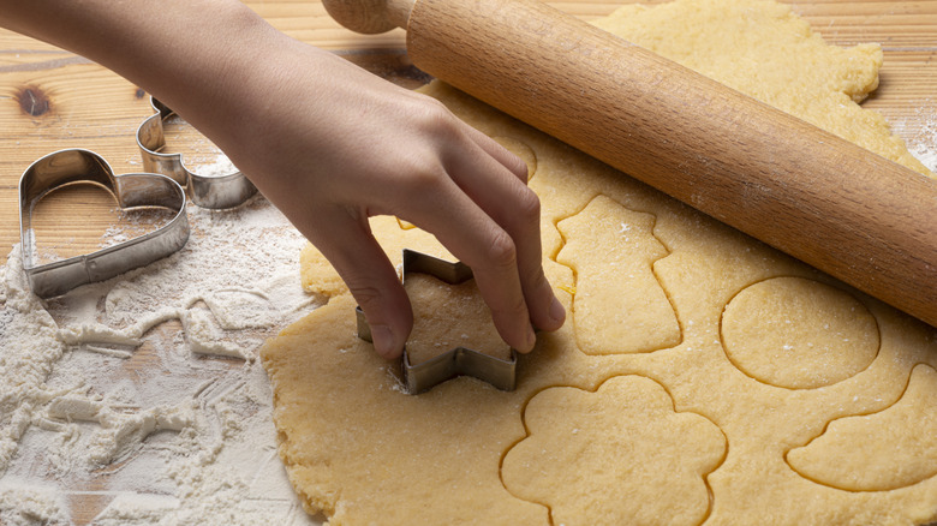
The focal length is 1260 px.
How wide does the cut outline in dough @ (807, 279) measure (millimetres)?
Roughly 63 mm.

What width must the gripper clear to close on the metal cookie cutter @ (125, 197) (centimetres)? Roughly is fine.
Roughly 7 cm.

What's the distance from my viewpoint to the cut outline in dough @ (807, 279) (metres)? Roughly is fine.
Roughly 0.50 m.

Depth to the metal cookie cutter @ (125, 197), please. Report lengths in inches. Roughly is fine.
Roughly 21 in.

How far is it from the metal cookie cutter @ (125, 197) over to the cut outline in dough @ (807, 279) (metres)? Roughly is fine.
Roughly 0.29 m.

